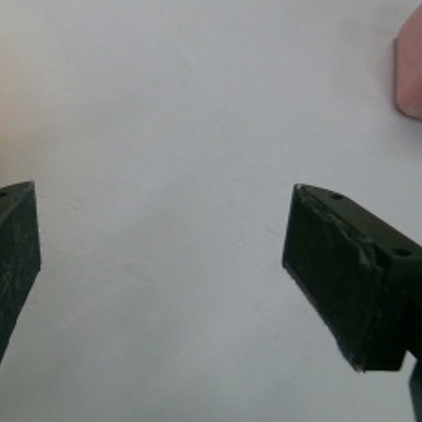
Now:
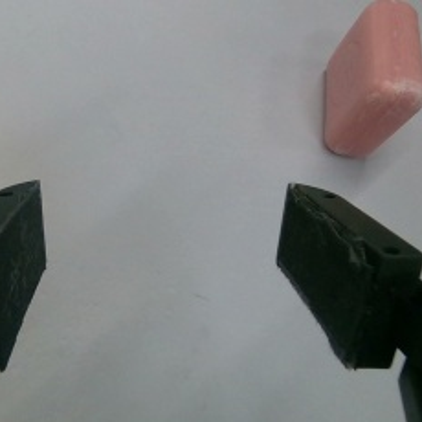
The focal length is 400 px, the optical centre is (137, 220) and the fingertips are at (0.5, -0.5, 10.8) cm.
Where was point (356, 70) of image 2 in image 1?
out of view
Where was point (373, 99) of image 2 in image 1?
out of view
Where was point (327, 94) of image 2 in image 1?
[399, 56]
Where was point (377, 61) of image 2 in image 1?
out of view
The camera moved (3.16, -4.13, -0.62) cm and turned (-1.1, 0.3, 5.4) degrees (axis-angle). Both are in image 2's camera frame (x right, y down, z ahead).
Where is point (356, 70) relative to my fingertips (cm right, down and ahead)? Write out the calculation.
In image 1: out of view, so can't triangulate
Depth by eye ≈ 21.7 cm
Right of the camera = (x - centre x) · depth / focal length = (356 - 137) · 21.7 / 400 = 11.9 cm
Down from the camera = (y - centre y) · depth / focal length = (70 - 220) · 21.7 / 400 = -8.1 cm
Offset = (right, down, depth) - fingertips = (11.9, -8.1, 21.7) - (0.5, -0.5, 10.8) = (11.4, -7.6, 10.9) cm
Between the fingers? no
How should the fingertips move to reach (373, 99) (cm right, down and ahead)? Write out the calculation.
In image 1: out of view, so can't triangulate
Depth by eye ≈ 19.8 cm
Right of the camera = (x - centre x) · depth / focal length = (373 - 137) · 19.8 / 400 = 11.7 cm
Down from the camera = (y - centre y) · depth / focal length = (99 - 220) · 19.8 / 400 = -6.0 cm
Offset = (right, down, depth) - fingertips = (11.7, -6.0, 19.8) - (0.5, -0.5, 10.8) = (11.2, -5.5, 9.0) cm
Between the fingers? no
